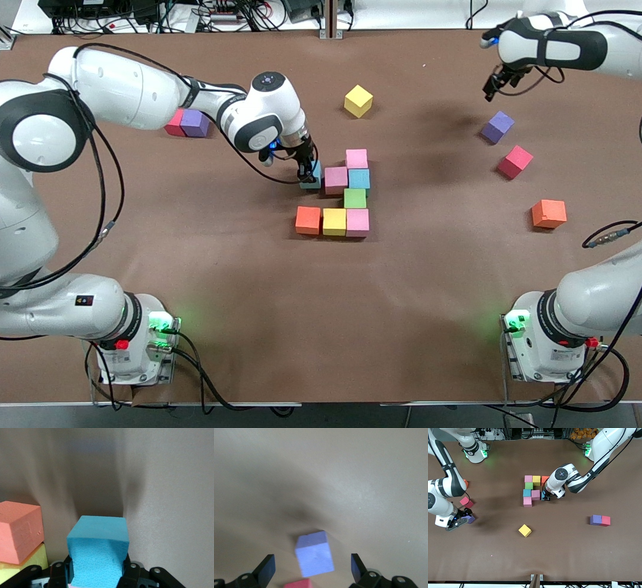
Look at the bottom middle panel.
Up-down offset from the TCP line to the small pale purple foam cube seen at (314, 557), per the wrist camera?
Nudge it 3.7 centimetres down.
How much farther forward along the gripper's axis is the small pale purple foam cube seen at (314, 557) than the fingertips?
Still 6.5 centimetres.
